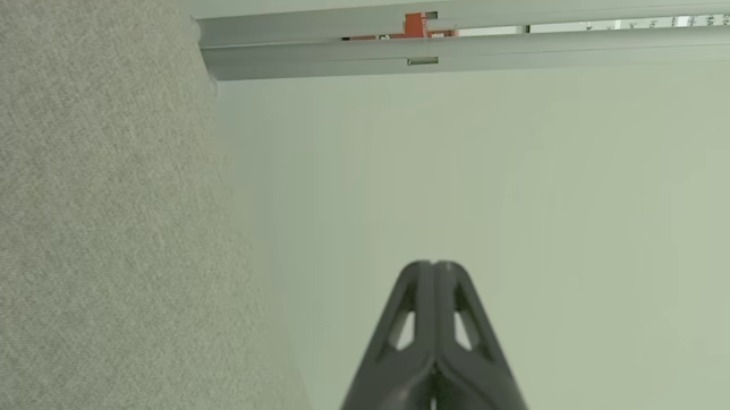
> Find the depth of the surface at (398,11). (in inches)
Somewhere near 23.6 in.
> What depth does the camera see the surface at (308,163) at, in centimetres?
Estimated at 71.2 cm.
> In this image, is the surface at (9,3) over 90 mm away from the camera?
Yep
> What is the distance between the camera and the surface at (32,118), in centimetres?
20.2 cm from the camera.
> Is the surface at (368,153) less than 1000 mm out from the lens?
Yep
